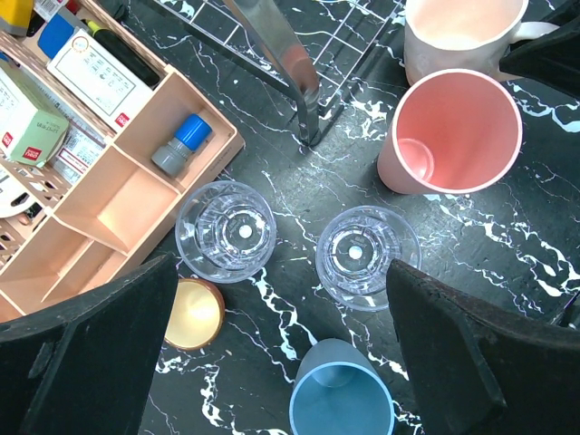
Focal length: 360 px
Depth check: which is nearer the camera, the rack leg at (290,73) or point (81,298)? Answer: point (81,298)
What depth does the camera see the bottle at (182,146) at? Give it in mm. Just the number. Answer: 358
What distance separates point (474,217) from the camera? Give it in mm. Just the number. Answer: 362
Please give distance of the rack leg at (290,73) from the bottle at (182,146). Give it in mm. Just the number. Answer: 176
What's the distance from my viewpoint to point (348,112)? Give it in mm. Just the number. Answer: 375
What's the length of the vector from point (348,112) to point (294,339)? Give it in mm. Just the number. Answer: 245
